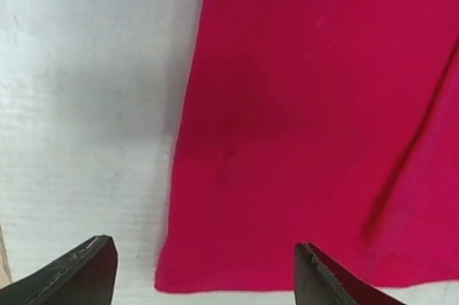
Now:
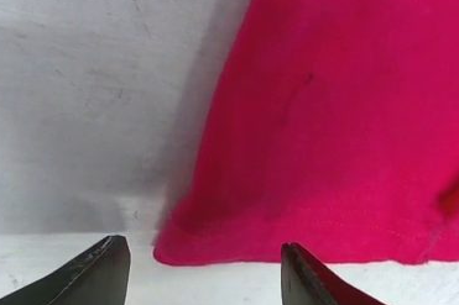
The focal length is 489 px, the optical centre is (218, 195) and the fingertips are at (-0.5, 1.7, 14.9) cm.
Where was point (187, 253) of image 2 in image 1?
[176, 282]
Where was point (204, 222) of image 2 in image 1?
[185, 256]
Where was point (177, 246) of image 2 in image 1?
[169, 275]
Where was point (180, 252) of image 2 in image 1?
[171, 280]
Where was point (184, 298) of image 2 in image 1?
out of view
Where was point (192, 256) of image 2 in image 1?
[180, 284]
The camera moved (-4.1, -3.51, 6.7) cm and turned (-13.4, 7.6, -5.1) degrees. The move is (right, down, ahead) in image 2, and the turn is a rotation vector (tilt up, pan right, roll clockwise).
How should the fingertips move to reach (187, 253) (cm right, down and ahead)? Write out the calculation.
Match in image 1: (176, 282)
Lens distortion: small
With the camera's turn undone = (176, 282) rotated by (13.4, -7.6, 5.1) degrees = (108, 160)
Parallax in y = 160 - 253 = -93 px
Pixels from centre = 160 - 195 = -35 px
Depth = (focal length * move down - pixels from centre * move ahead) / parallax = (489 * (-3.51) - (-35) * 6.7) / (-93) = (-1716.39 - (-234.5)) / (-93) = -1481.89 / (-93) = 15.9 cm
Right of the camera = (x - centre x) * depth / focal length = (187 - 218) * 15.9 / 489 = -1.0 cm
Down from the camera = (y - centre y) * depth / focal length = (253 - 195) * 15.9 / 489 = 1.9 cm
Offset = (right, down, depth) - fingertips = (-1.0, 1.9, 15.9) - (-0.5, 1.7, 14.9) = (-0.5, 0.2, 1.0) cm
Between the fingers? maybe
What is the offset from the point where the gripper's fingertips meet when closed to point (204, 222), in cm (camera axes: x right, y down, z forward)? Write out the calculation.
Match in image 1: (185, 256)
Lens distortion: small
With the camera's turn undone = (185, 256) rotated by (13.4, -7.6, 5.1) degrees = (118, 135)
Parallax in y = 135 - 222 = -87 px
Pixels from centre = 135 - 195 = -60 px
Depth = (focal length * move down - pixels from centre * move ahead) / parallax = (489 * (-3.51) - (-60) * 6.7) / (-87) = (-1716.39 - (-402)) / (-87) = -1314.39 / (-87) = 15.1 cm
Right of the camera = (x - centre x) * depth / focal length = (204 - 218) * 15.1 / 489 = -0.4 cm
Down from the camera = (y - centre y) * depth / focal length = (222 - 195) * 15.1 / 489 = 0.8 cm
Offset = (right, down, depth) - fingertips = (-0.4, 0.8, 15.1) - (-0.5, 1.7, 14.9) = (0.1, -0.9, 0.2) cm
Between the fingers? maybe
